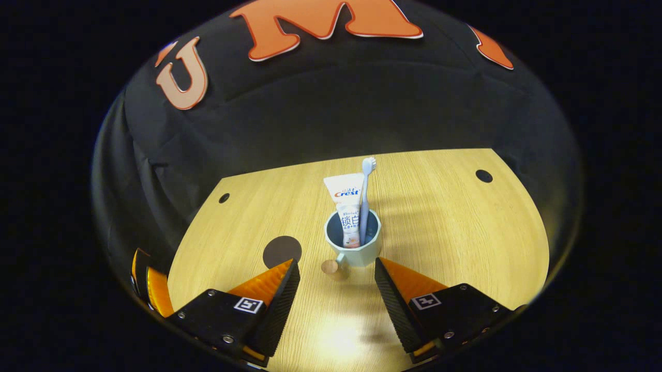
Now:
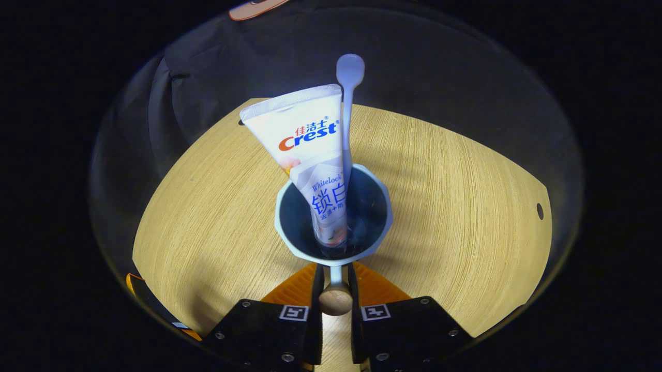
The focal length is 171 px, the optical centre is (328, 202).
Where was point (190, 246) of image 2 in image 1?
hidden
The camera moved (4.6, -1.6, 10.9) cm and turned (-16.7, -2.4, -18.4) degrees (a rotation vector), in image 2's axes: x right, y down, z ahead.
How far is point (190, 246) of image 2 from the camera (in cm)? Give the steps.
Match in image 1: hidden, so can't triangulate
Estimated depth ≈ 22.7 cm
